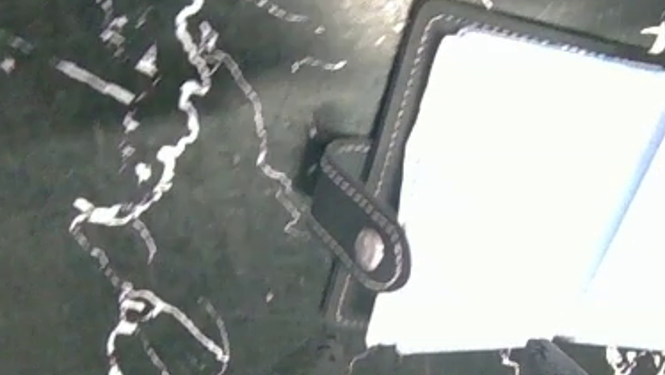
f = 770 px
Tell me how far it is between the surface at (240, 271) and the surface at (237, 162).
[A] 8 centimetres
[B] 4 centimetres
[C] 17 centimetres
[B] 4 centimetres
How far is the surface at (144, 247) away from the surface at (438, 75)?
[A] 89 centimetres
[B] 9 centimetres
[C] 20 centimetres
[D] 42 centimetres
[B] 9 centimetres
how far away is the surface at (237, 162) from the camera in this shot
[A] 21 centimetres
[B] 7 centimetres
[C] 12 centimetres
[D] 4 centimetres
[A] 21 centimetres
What depth does the camera see the surface at (384, 303) at?
[A] 39 centimetres
[B] 24 centimetres
[B] 24 centimetres
